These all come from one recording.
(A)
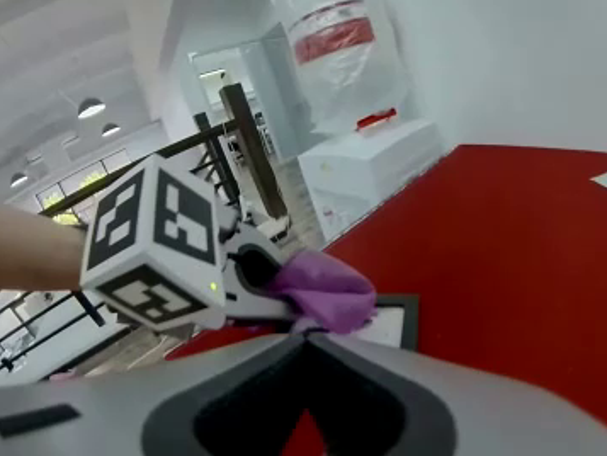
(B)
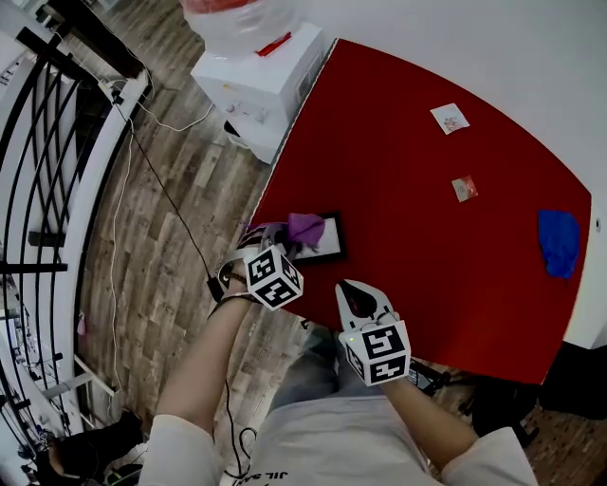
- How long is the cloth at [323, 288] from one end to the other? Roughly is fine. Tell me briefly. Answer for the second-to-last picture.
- Looks like 0.10 meters.
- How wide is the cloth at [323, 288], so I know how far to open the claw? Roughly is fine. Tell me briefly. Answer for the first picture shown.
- Somewhere near 0.06 meters.
